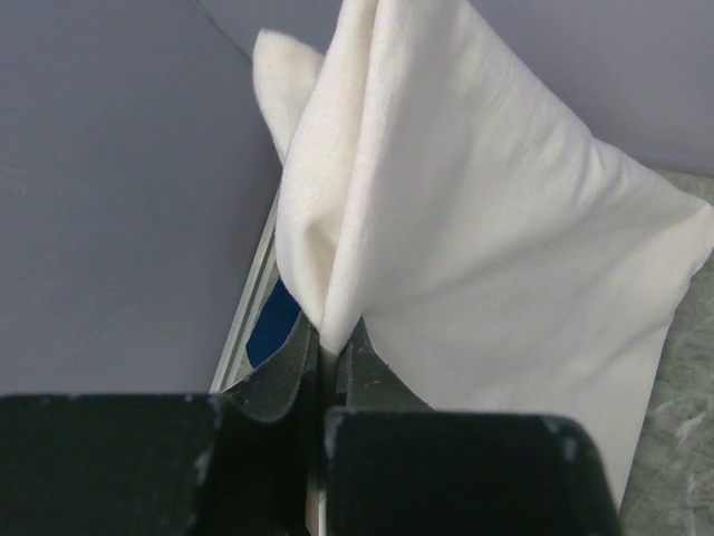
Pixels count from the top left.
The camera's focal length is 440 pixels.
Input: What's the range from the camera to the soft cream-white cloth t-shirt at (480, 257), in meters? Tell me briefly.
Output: 0.172 m or so.
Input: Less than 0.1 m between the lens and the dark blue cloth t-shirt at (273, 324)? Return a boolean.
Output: false
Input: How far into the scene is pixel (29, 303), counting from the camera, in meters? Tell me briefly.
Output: Depth: 0.272 m.
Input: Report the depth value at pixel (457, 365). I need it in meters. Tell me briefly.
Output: That's 0.190 m.
